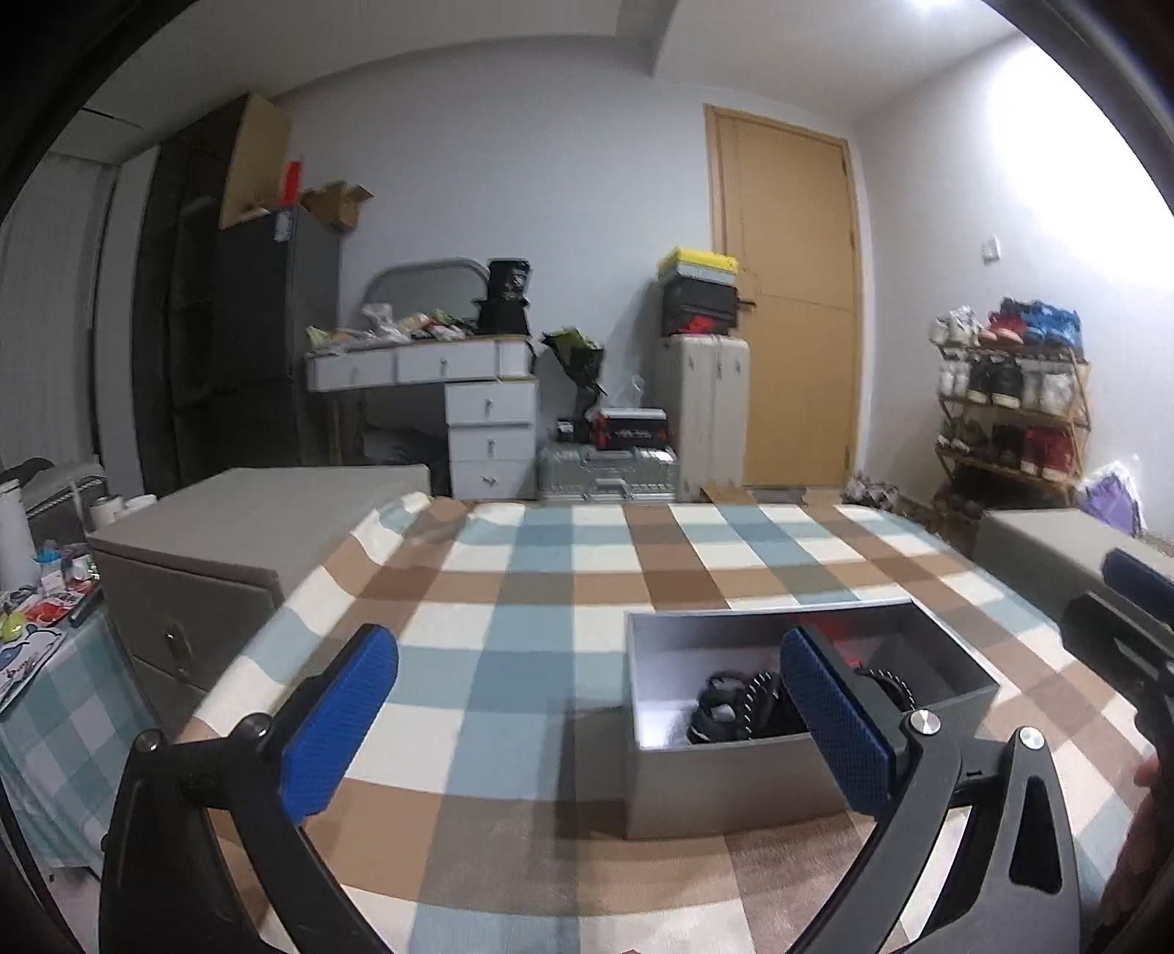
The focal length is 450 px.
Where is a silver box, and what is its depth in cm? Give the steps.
Pixel: (572, 472)
Opposite edges: (538, 473), (678, 473)
Size in the image = 678 - 538 = 140 px
Physical size ≈ 46.8 cm
Depth = focal length · physical size / size in the image = 450 · 46.8 / 140 = 150.4 cm
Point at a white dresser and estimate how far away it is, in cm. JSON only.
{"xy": [491, 392], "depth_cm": 163.4}
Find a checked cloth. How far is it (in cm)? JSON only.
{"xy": [470, 826], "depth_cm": 15.8}
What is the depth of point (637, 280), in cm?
196.4
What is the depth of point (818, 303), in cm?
202.3
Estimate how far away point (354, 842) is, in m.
0.14
